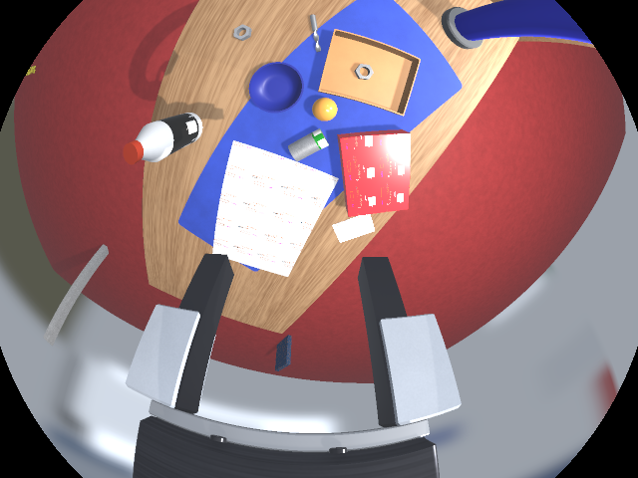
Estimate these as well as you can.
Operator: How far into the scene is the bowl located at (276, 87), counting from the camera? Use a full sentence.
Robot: The z-distance from the camera to the bowl located at (276, 87) is 272 mm.
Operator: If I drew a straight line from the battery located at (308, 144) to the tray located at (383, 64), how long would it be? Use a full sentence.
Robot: The distance of the battery located at (308, 144) from the tray located at (383, 64) is about 194 mm.
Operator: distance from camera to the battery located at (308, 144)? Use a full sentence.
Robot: The distance from the camera to the battery located at (308, 144) is 312 mm.
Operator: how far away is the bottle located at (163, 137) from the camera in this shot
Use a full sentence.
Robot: The range from the camera to the bottle located at (163, 137) is 208 mm.
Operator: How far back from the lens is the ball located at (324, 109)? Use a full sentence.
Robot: As far as I can tell, the ball located at (324, 109) is 271 mm from the camera.
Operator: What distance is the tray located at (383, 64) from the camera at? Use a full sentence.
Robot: The estimated depth of the tray located at (383, 64) from the camera is 248 mm.
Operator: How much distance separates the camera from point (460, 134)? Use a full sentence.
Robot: Point (460, 134) is at a depth of 1049 mm.
